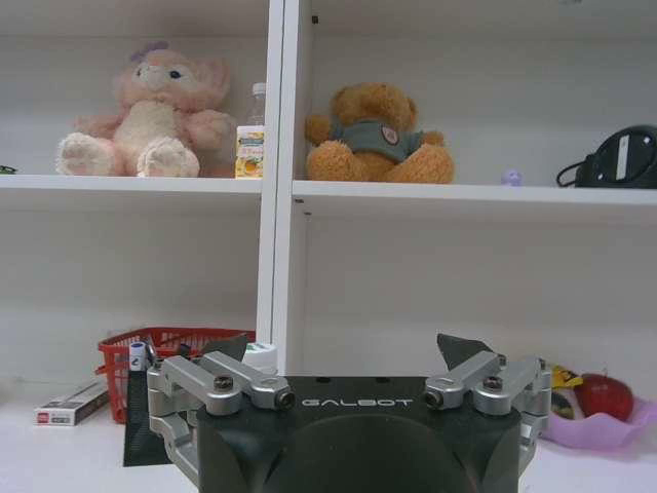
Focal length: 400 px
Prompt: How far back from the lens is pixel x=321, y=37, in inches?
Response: 29.6 in

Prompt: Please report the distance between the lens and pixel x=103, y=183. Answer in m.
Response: 0.518 m

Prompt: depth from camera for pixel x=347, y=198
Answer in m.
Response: 0.524 m

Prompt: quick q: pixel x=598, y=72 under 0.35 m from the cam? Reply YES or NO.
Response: NO

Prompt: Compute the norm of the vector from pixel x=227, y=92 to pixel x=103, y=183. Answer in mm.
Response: 290 mm

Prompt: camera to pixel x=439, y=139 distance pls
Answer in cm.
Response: 64.8 cm

